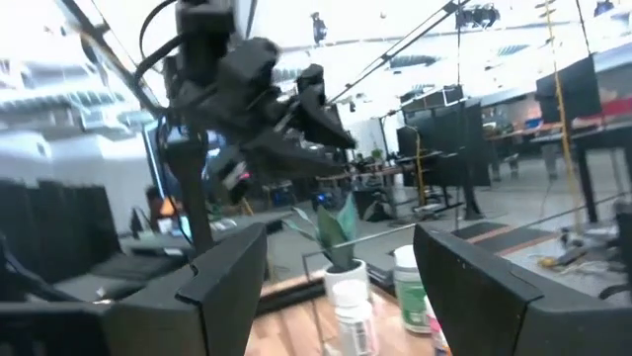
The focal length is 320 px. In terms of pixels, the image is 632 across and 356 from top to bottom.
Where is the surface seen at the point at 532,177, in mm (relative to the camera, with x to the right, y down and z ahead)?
(3406, -35, 4909)

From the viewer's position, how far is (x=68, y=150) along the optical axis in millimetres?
3859

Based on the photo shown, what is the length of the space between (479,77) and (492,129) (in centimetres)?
82.1

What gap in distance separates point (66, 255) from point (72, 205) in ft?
1.87

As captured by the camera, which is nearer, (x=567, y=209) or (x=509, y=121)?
(x=567, y=209)

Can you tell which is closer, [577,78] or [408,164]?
[577,78]

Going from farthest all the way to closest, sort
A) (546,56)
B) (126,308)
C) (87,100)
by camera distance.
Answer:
(546,56) → (87,100) → (126,308)

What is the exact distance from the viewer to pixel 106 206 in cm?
402.0

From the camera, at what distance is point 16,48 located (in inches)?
130.27

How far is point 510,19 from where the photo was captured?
4592 millimetres

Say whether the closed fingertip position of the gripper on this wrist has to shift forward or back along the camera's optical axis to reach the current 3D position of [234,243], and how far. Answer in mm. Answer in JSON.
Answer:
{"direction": "back", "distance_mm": 23}

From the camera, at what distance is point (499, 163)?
15.948 ft

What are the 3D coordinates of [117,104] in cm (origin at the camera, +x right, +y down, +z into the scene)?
(-254.1, -97.2, 407.3)

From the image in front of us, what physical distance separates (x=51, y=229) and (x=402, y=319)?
4.22m

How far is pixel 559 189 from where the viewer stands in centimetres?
410.3

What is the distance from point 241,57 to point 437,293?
0.855 ft

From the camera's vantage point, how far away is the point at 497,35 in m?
4.78

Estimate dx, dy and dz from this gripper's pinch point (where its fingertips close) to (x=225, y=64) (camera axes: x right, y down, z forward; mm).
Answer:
(-89, -121, 173)

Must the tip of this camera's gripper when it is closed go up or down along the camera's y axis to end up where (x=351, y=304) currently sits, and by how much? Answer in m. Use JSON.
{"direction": "down", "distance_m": 0.141}

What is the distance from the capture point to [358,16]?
13.919 ft

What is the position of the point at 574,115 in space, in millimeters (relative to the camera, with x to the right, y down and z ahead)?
(1934, -479, 2339)

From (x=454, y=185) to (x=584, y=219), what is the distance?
1391 mm

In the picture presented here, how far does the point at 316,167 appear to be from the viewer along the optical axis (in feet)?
0.98

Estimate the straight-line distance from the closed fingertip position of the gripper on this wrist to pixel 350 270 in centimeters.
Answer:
61.7

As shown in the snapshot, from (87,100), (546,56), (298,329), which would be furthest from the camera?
(546,56)

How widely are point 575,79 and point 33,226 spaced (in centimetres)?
508.6
